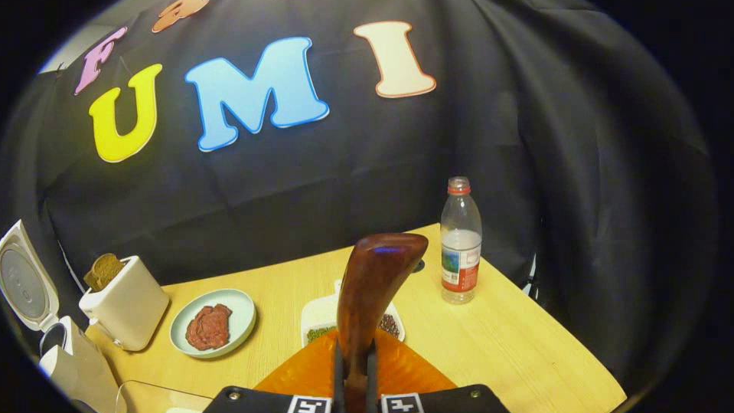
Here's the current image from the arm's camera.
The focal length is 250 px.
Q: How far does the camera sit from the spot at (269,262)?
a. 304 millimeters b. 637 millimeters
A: b
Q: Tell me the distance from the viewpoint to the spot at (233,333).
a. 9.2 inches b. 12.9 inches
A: b
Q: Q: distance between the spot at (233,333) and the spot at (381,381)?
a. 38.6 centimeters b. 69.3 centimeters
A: a
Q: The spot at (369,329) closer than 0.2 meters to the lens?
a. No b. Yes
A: b
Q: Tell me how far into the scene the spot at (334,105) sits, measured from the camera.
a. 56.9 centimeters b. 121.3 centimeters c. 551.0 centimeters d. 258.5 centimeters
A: a
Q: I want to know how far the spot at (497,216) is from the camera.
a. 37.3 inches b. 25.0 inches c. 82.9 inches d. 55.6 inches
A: b
